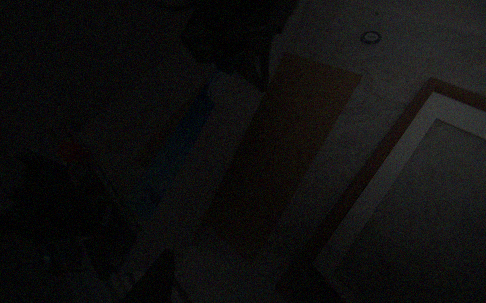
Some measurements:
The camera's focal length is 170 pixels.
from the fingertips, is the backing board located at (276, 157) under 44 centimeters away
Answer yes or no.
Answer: Yes.
